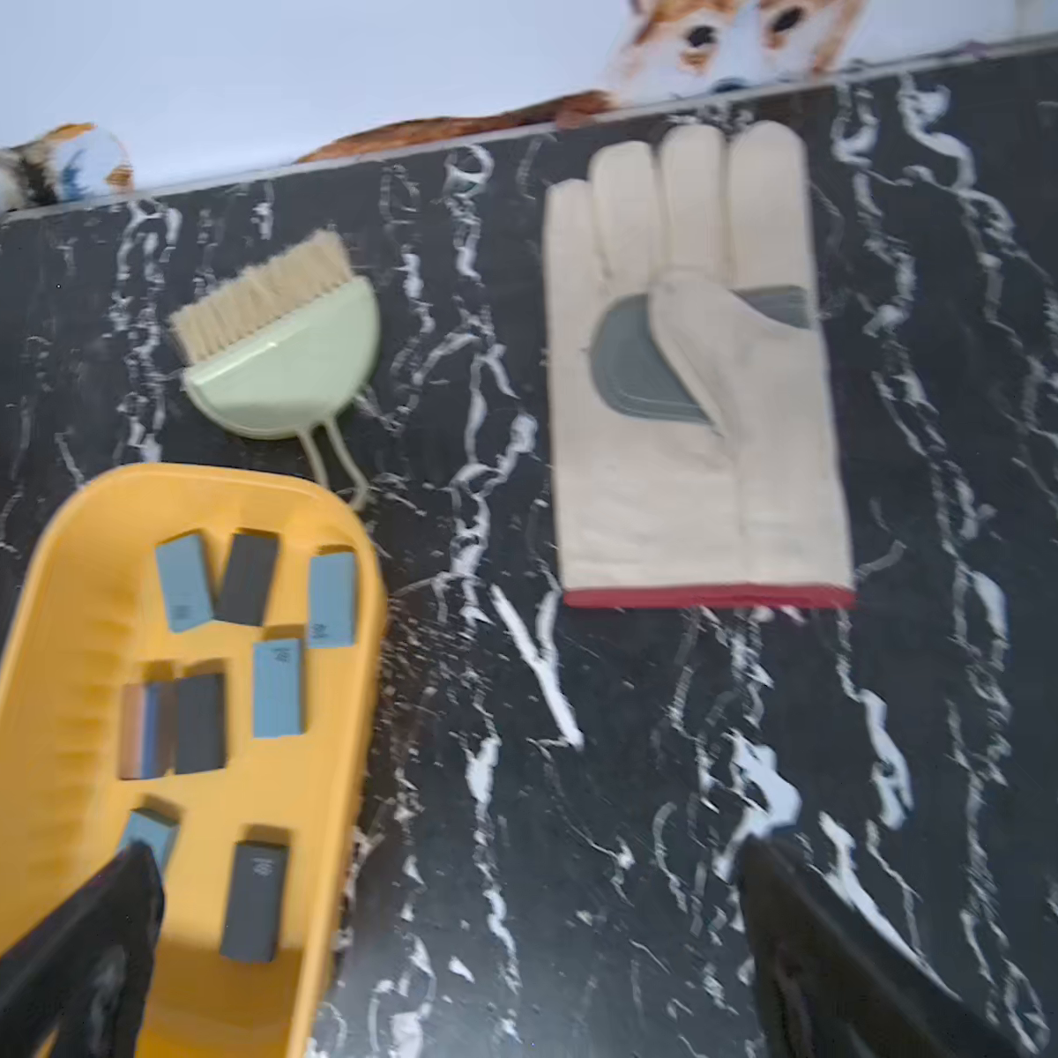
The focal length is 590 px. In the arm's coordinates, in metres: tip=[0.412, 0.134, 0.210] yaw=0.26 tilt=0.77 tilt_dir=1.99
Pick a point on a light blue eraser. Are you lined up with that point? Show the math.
Light blue eraser: at (182, 567)
Spot straight below the gripper: (519, 776)
Error right in the image: about -0.176 m
Error up in the image: about 0.096 m
Image right, in the arm's axes = (cos(yaw), sin(yaw)) = (cos(0.26), sin(0.26)) = (0.966, 0.257)
Image up, in the arm's axes = (-sin(yaw), cos(yaw)) = (-0.257, 0.966)
Move = error right * image right + error up * image up = -0.176 * (0.966, 0.257) + 0.096 * (-0.257, 0.966) = (-0.195, 0.048) m
Target = tip + move = (0.412, 0.134) + (-0.195, 0.048) = (0.217, 0.182) m
Distance to move = sqrt((-0.195)^2 + 0.048^2) = 0.201 m
Lined up (within 0.02 m)? 0.201 >= 0.02, so no
